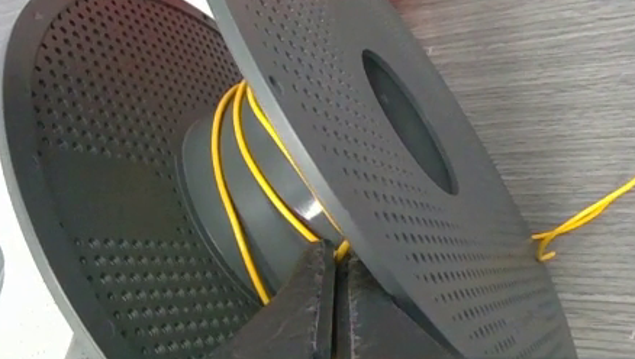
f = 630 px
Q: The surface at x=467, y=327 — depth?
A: 0.126 m.
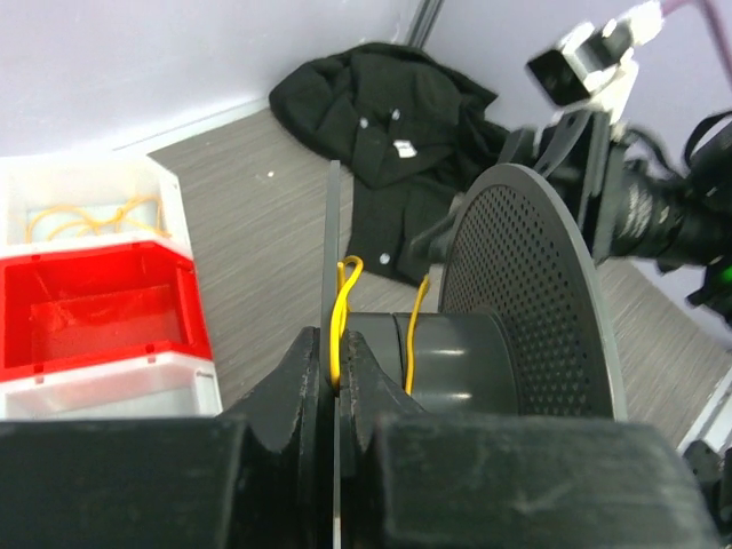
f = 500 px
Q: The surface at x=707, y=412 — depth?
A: 0.675 m.
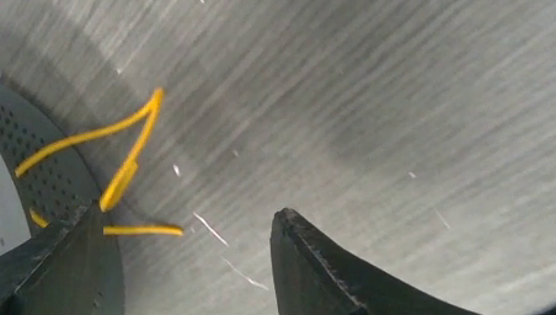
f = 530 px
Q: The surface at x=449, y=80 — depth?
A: 0.147 m.
